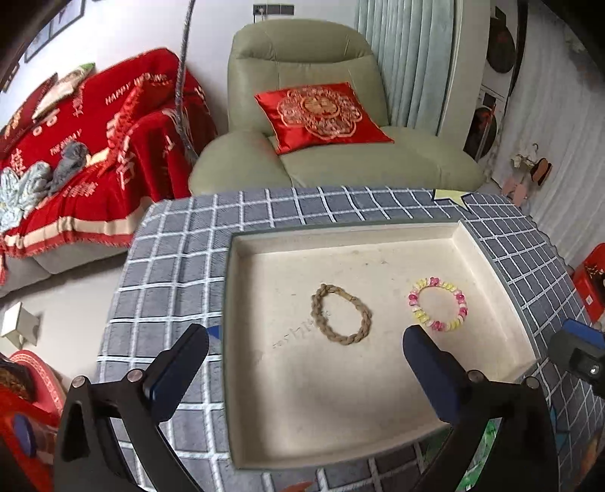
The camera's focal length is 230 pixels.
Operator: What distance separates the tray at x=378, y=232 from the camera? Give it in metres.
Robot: Around 0.256 m.
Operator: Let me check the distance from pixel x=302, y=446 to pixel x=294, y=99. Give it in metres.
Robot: Around 0.932 m.
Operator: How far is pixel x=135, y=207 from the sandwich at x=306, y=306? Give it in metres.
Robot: Sandwich not found.
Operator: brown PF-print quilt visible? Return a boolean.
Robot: False
